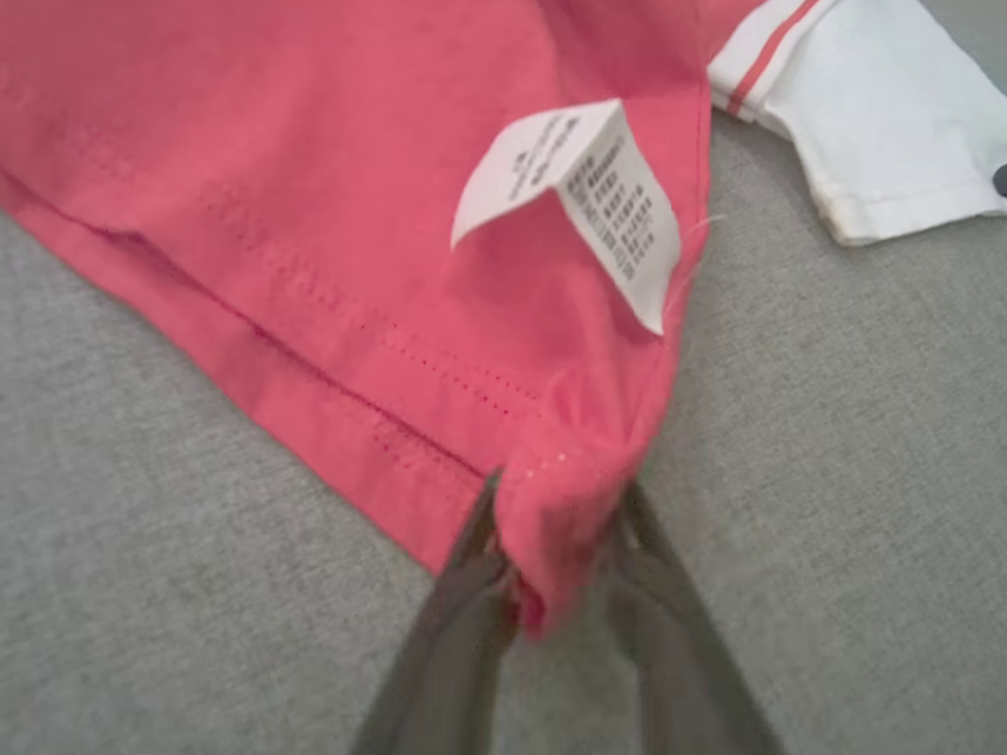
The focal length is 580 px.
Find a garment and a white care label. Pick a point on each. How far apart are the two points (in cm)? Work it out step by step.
Garment: at (222, 135), depth ≈ 11.7 cm
White care label: at (566, 150), depth ≈ 9.2 cm
Gap across the image ≈ 7.3 cm
Depth gap = 11.7 - 9.2 = 2.5 cm
Straight-line distance = sqrt(gap across the image^2 + depth gap^2) = sqrt(7.3^2 + 2.5^2) = 7.7 cm
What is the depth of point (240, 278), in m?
0.109
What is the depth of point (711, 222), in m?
0.147
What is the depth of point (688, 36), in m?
0.140
